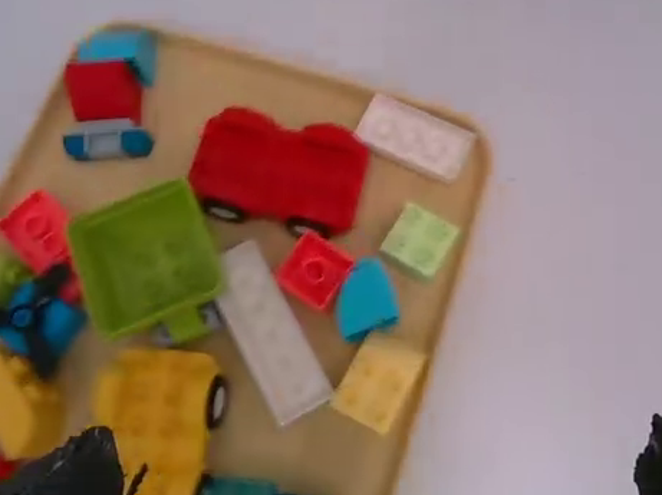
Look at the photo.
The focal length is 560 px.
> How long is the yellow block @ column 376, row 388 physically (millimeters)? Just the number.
46
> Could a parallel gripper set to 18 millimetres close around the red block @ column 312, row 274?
no
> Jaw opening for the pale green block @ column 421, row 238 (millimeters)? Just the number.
32
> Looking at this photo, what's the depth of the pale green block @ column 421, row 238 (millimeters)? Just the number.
303
